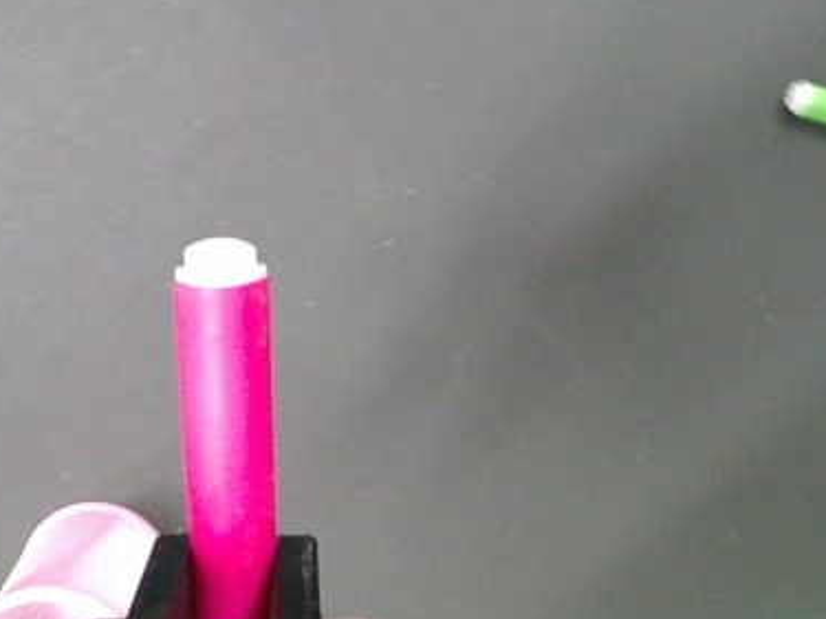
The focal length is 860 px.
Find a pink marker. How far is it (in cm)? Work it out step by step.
Position in the image: (223, 280)
Opposite edges: (190, 529), (276, 527)
Apparent size = √((276 - 190)² + (529 - 527)²) = 86 px
Actual size ≈ 1.5 cm
Distance = focal length · actual size / apparent size = 860 · 1.5 / 86 = 15.0 cm
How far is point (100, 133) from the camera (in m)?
0.42
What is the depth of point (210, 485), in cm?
14.3
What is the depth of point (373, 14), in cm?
41.1
